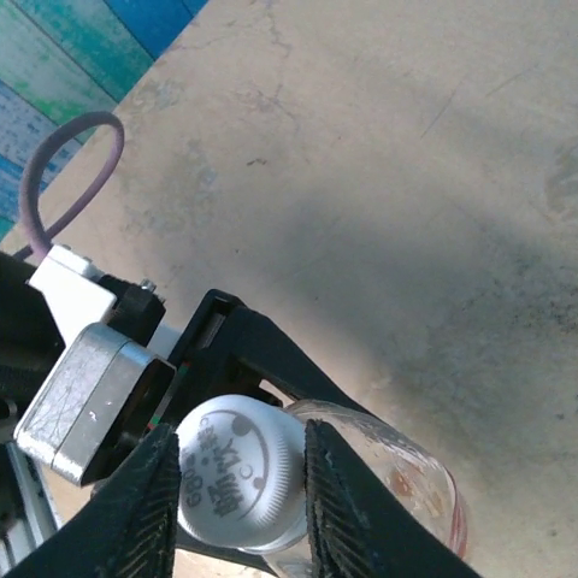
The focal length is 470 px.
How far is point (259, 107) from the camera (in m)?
0.49
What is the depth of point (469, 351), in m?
0.32
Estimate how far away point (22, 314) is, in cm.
20.4
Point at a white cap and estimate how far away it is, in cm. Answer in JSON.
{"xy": [241, 444], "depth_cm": 9.5}
